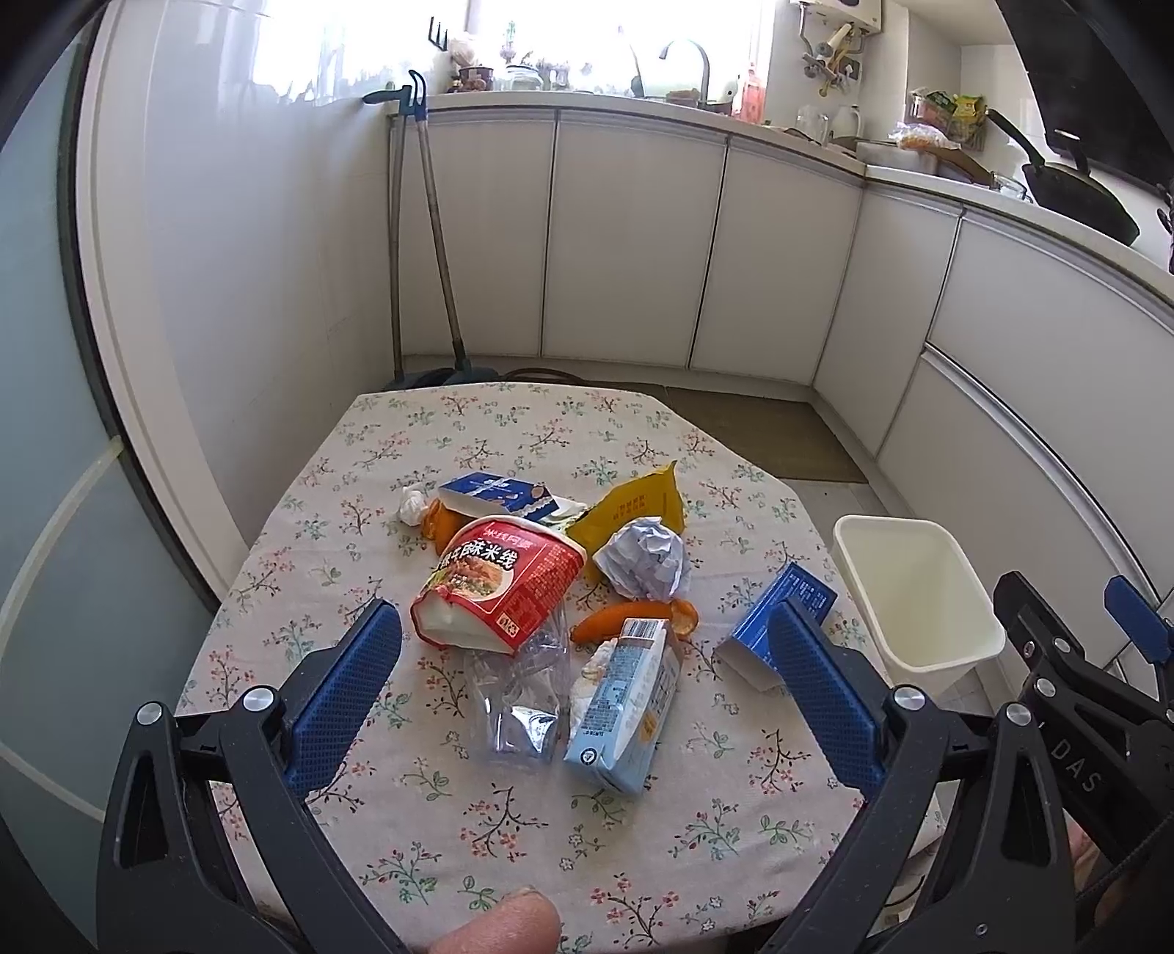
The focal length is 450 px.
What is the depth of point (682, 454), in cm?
58.0
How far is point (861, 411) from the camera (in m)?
1.01
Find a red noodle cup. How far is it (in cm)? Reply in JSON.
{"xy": [499, 577], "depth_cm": 29.8}
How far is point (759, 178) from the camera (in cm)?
88.4
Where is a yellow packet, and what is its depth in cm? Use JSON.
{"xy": [654, 494], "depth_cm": 42.9}
